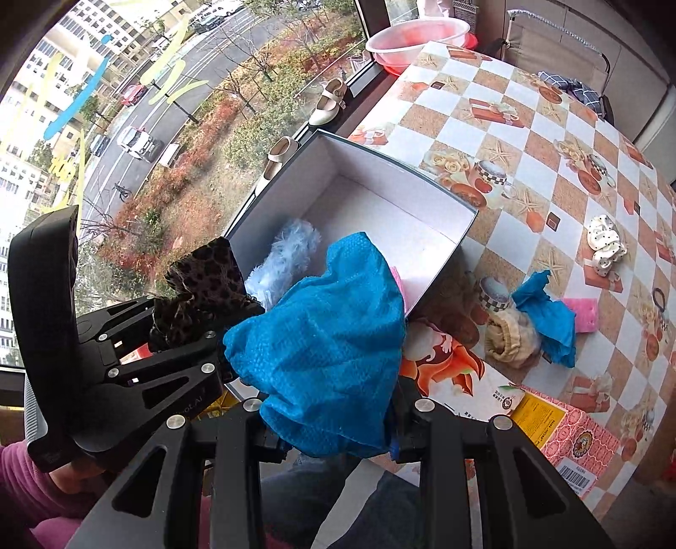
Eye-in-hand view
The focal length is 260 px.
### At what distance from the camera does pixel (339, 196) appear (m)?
Around 0.349 m

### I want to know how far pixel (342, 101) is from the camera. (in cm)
Around 77.1 cm

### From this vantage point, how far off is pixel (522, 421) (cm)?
Around 18.4 cm

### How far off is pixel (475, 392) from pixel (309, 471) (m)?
Around 0.370 m

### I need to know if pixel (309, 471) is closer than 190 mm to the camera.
No

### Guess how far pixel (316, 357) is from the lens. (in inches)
Around 2.8 in

